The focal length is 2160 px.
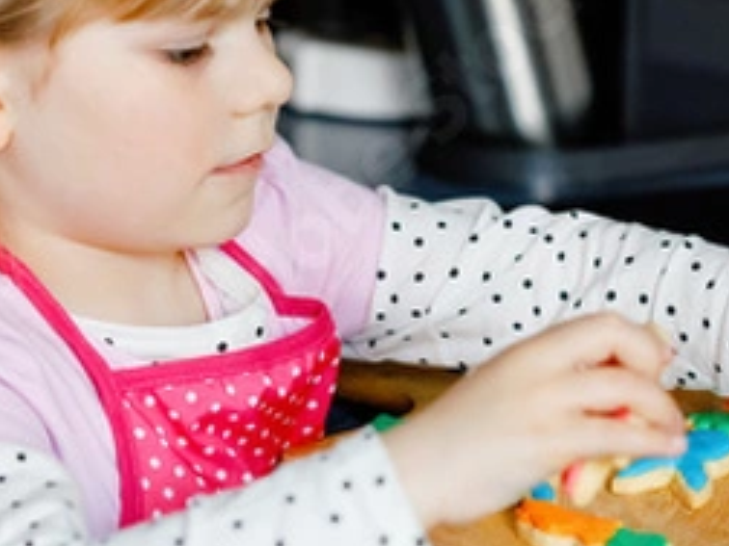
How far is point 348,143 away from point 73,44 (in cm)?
74

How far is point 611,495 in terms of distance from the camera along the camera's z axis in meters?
0.89

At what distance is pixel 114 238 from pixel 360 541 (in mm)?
238

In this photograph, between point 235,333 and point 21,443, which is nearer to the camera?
point 21,443

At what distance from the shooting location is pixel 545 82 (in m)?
1.50

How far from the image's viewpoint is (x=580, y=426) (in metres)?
0.75

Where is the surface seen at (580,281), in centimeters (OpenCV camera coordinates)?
(10, 0, 104)

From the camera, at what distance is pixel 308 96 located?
165 cm

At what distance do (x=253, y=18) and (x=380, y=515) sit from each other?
24cm

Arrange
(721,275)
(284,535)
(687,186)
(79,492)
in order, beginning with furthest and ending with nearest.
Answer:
(687,186)
(721,275)
(79,492)
(284,535)

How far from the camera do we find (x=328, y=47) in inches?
64.3

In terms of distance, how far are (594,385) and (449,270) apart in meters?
0.30

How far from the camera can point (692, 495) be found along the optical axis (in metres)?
0.88

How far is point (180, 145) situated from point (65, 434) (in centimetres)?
12

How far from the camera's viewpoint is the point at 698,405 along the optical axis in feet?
3.27

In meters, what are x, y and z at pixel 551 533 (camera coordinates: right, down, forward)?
(0.07, 0.10, 0.84)

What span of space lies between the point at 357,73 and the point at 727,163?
0.29 m

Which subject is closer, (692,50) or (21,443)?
(21,443)

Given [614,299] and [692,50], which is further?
[692,50]

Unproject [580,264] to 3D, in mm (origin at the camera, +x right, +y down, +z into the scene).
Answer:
(104, -4, 1040)

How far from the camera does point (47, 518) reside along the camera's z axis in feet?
2.44

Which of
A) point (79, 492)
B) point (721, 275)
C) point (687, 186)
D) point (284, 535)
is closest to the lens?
point (284, 535)

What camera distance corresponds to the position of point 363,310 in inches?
41.4
